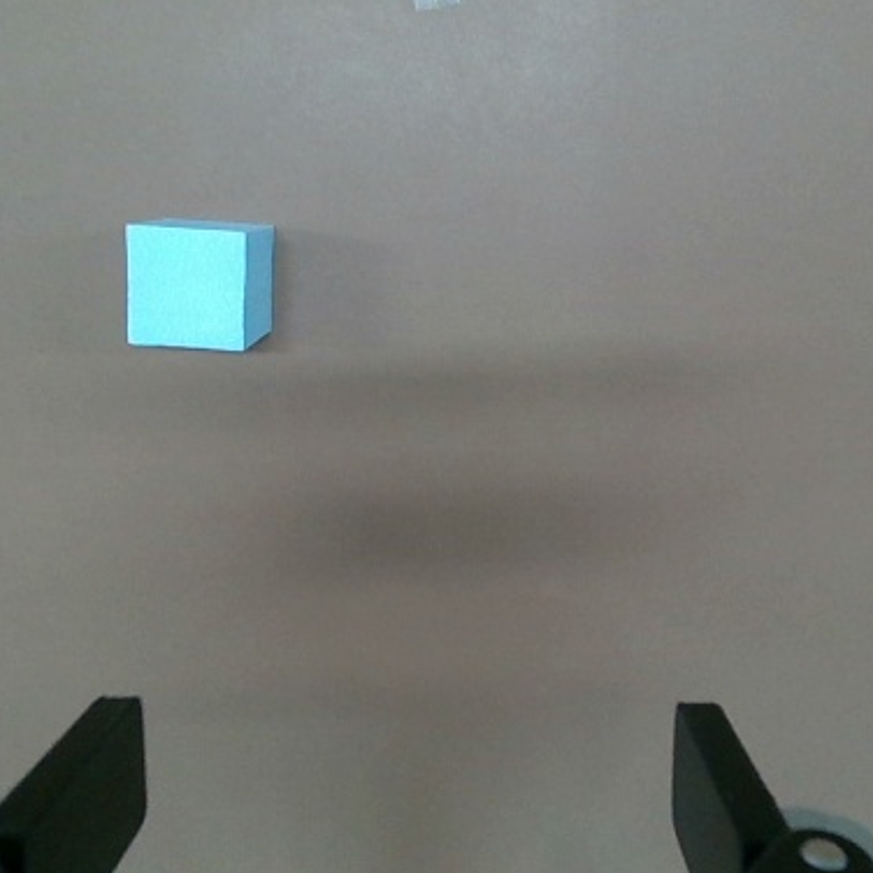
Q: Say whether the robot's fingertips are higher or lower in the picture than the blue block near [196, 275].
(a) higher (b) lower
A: b
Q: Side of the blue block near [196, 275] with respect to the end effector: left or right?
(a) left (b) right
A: a
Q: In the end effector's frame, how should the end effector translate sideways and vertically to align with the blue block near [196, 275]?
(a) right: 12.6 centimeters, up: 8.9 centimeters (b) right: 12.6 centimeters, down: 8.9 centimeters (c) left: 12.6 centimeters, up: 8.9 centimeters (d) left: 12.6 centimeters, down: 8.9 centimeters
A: c
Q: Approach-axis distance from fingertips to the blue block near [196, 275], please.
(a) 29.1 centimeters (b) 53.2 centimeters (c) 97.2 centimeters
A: a
